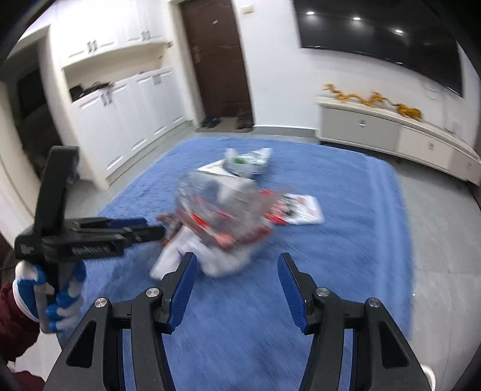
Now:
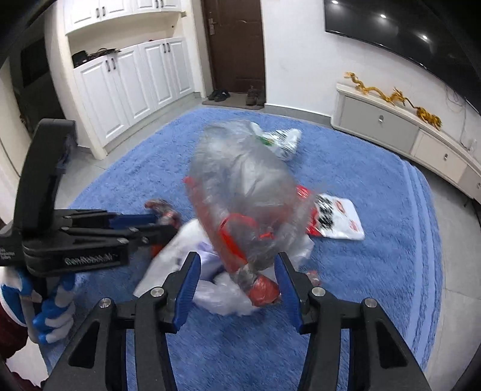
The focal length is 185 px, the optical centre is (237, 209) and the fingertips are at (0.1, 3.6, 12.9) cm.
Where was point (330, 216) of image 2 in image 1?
[294, 208]
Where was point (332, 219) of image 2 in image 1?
[295, 211]
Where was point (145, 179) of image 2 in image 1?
[153, 199]
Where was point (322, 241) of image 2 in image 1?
[287, 227]
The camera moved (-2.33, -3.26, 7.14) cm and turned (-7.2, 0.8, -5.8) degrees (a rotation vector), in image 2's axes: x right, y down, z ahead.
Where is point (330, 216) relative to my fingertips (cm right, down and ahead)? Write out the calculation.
Match in image 1: (294, 208)
Lens distortion: too large to triangulate
Depth ≈ 17.9 cm
Right of the camera ≈ 9.9 cm
Down from the camera ≈ 0.7 cm
Offset = (right, down, depth) - fingertips = (9.9, 0.7, 17.9) - (0.1, 3.6, 12.9) = (9.8, -2.9, 5.0) cm
Would closing now pinch that exact spot? no
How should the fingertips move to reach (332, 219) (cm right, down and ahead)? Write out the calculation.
Match in image 1: (295, 211)
Lens distortion: too large to triangulate
Depth ≈ 17.6 cm
Right of the camera ≈ 9.8 cm
Down from the camera ≈ 1.1 cm
Offset = (right, down, depth) - fingertips = (9.8, 1.1, 17.6) - (0.1, 3.6, 12.9) = (9.7, -2.5, 4.7) cm
Would closing now pinch that exact spot? no
